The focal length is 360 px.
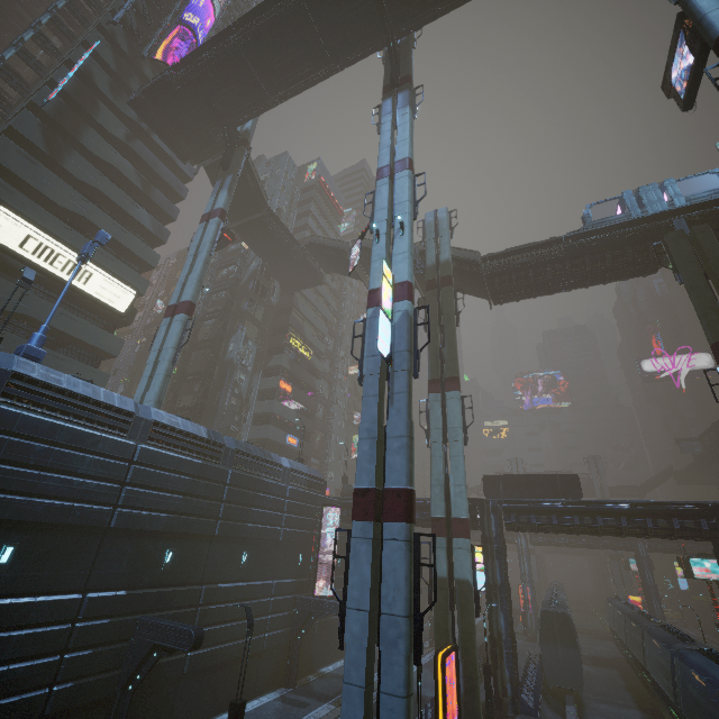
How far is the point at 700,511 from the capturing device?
21.8 m

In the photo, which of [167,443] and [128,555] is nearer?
[128,555]

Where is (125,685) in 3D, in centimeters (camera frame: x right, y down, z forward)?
(-953, 1328, 1463)

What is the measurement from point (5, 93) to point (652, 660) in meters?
71.9

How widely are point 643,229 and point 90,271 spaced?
4001cm

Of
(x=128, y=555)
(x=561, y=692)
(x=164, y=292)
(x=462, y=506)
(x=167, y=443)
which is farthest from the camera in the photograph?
(x=164, y=292)

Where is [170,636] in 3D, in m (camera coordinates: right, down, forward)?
(-7.73, 11.30, 14.67)

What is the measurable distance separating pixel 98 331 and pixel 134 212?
1139 centimetres

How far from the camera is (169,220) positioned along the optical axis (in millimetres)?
35031

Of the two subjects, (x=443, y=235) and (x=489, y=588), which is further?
(x=443, y=235)

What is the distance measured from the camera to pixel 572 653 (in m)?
27.1

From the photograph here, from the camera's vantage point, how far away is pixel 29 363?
1445 centimetres

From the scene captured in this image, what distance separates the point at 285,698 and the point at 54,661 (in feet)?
46.7

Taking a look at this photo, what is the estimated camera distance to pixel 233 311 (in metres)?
42.3

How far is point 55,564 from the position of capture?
13.7 metres

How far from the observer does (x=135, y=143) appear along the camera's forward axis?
106 ft

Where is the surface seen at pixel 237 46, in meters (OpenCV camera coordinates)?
(-9.26, -23.77, 27.31)

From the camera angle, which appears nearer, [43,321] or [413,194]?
[413,194]

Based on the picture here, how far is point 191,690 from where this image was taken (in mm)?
17750

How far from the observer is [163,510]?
17.6 metres

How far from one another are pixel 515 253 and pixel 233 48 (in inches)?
1058

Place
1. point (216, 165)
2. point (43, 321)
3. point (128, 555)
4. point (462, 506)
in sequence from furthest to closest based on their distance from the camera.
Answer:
point (216, 165) > point (43, 321) > point (462, 506) > point (128, 555)

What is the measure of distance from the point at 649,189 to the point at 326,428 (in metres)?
43.5
